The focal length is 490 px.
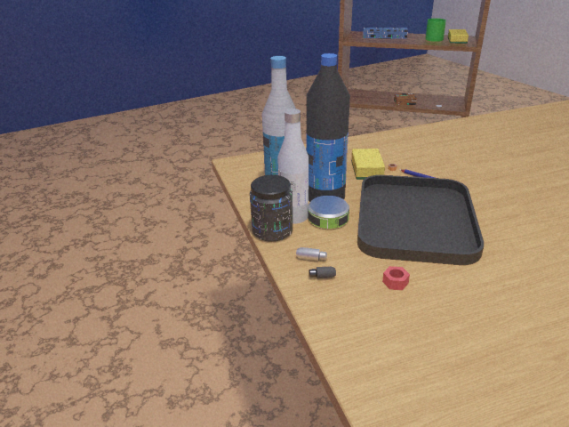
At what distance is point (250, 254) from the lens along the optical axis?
216.4cm

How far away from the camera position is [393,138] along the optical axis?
1.373m

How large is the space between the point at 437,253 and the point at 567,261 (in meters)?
0.237

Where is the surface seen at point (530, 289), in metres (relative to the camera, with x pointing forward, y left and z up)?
(0.829, -0.414, -0.128)

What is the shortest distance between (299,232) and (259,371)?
31.63 inches

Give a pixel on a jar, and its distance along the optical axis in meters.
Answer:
(271, 207), 0.916 meters

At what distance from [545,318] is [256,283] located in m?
1.341

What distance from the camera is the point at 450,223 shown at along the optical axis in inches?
39.29

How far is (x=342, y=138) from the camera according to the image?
100.0 cm

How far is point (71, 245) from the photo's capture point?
7.409 ft

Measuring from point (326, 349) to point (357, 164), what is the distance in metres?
0.552

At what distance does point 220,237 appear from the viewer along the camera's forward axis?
7.500 feet

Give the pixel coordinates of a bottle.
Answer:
(295, 165)

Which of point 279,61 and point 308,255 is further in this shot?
point 279,61

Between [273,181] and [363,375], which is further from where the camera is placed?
[273,181]

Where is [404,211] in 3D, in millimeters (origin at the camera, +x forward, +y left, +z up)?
(1042, -253, 5)

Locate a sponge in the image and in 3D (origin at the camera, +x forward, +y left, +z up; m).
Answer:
(367,163), at (1.169, -0.197, 0.119)

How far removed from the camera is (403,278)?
82.8cm

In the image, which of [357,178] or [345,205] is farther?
[357,178]

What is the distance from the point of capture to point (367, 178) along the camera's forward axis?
1.125 meters

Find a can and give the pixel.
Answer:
[328,212]
